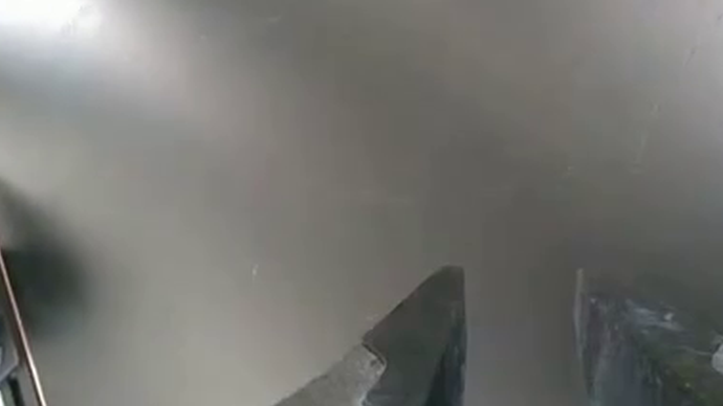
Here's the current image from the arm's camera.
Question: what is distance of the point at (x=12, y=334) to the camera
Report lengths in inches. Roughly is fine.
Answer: 11

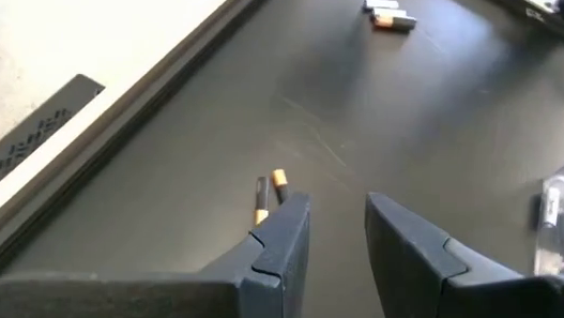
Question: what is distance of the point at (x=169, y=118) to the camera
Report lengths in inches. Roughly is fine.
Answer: 12

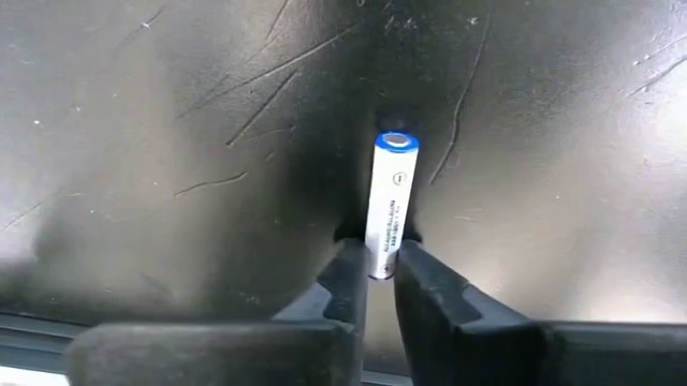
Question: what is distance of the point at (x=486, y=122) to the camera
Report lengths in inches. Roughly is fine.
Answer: 3

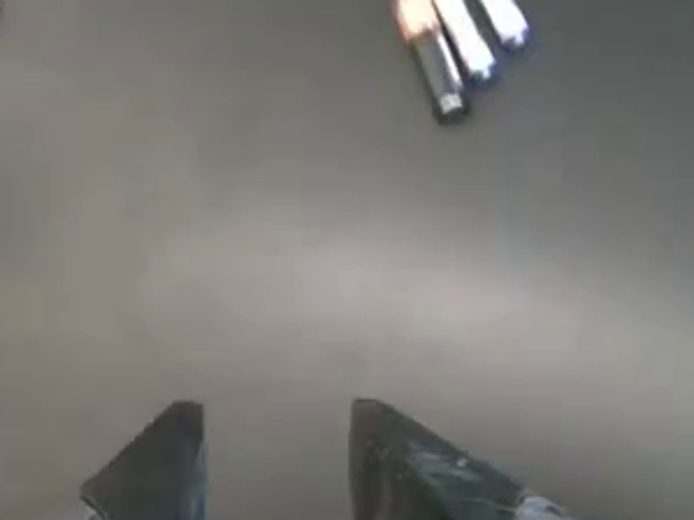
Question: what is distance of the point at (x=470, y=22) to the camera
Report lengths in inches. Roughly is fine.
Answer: 12

